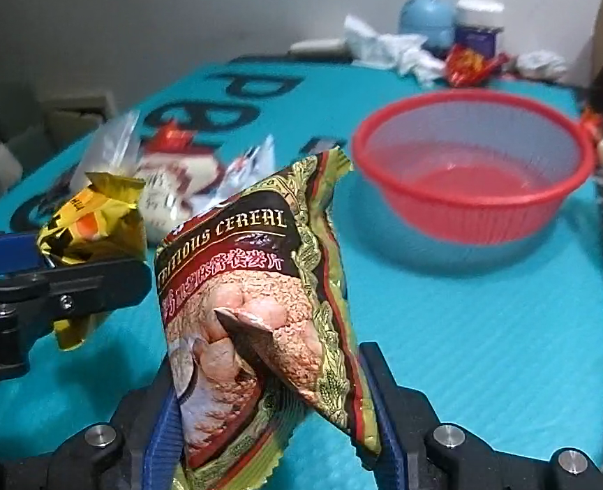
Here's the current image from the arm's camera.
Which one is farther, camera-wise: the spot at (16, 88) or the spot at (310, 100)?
The spot at (16, 88) is farther.
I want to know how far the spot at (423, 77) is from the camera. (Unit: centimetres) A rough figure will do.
That's 50 centimeters.
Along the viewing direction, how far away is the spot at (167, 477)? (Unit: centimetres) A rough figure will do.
Approximately 8 centimeters.
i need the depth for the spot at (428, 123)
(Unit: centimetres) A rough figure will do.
Around 36 centimeters.
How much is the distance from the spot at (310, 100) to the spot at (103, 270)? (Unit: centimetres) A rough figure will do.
Approximately 43 centimeters.
